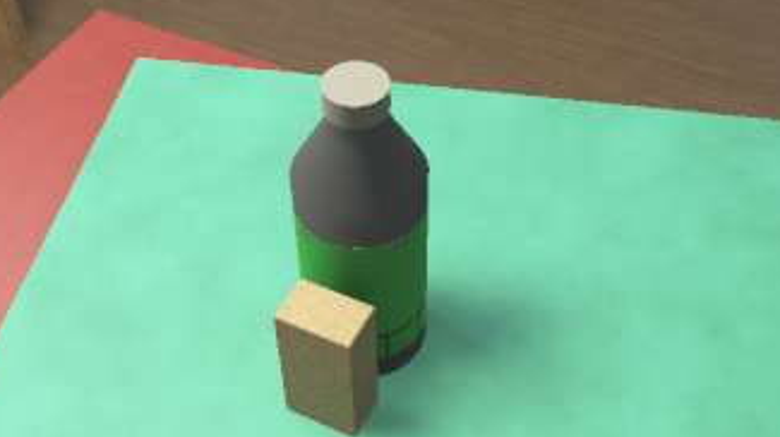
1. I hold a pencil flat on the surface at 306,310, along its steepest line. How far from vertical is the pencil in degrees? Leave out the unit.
90
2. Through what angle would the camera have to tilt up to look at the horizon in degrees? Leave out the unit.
47
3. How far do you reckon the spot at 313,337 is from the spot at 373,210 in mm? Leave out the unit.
66
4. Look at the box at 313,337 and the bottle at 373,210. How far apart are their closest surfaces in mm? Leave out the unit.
6
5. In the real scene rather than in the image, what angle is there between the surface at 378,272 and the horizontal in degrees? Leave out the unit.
90
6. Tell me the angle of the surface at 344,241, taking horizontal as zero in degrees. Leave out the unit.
90
